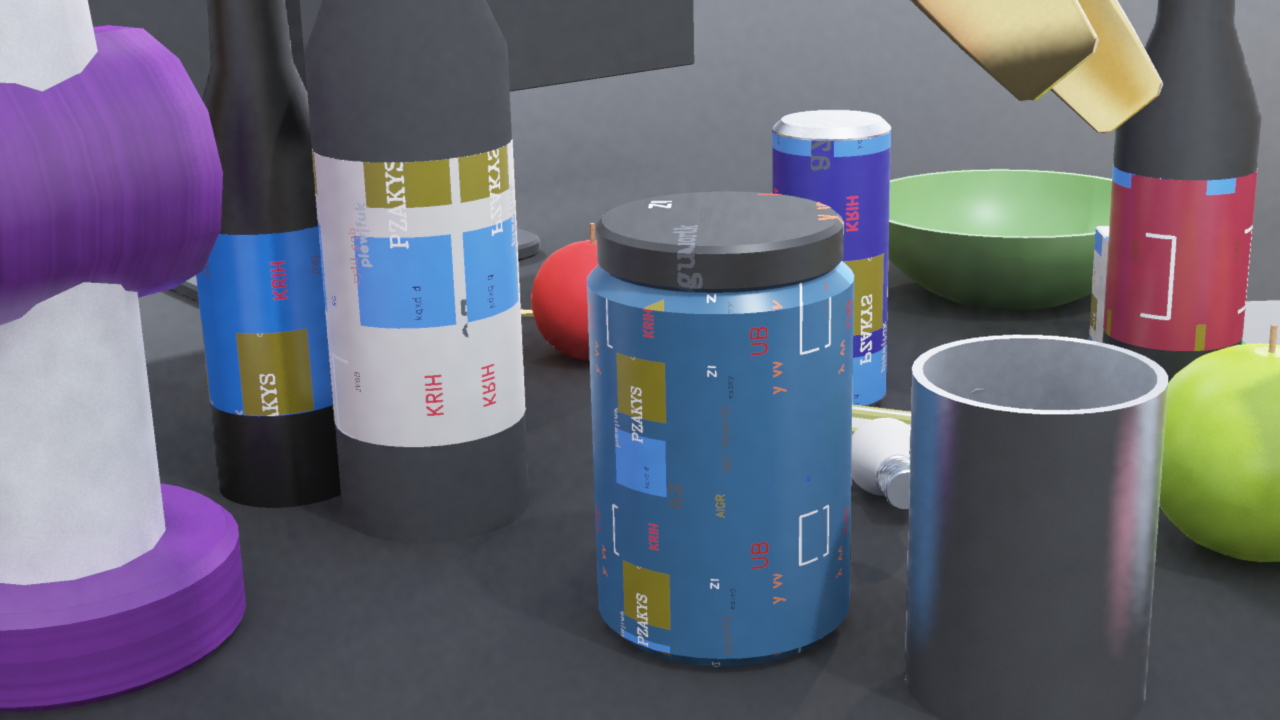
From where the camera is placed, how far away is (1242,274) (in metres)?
0.748

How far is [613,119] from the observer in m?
1.556

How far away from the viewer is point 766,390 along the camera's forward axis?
1.763ft

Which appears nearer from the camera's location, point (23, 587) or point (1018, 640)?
point (1018, 640)

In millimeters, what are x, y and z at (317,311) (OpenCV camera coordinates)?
(-129, -19, 695)

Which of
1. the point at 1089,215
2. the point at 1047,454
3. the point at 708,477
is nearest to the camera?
the point at 1047,454

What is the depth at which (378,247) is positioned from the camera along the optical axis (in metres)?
0.638

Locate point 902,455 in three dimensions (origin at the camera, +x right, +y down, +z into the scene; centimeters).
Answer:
(10.4, 3.8, 68.4)

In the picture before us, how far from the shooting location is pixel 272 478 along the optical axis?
2.320ft

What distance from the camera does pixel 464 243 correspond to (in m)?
0.643

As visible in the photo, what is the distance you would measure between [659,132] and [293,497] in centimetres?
83.4

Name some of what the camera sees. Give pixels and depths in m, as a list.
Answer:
- mug [1032, 528]: 0.500 m
- bulb [883, 460]: 0.684 m

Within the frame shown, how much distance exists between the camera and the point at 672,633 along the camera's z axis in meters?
0.566

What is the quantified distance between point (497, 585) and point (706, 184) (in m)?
0.691

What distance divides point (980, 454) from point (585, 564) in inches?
7.79

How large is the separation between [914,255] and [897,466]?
282mm

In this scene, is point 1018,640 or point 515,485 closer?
point 1018,640

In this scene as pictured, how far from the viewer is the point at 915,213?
40.81 inches
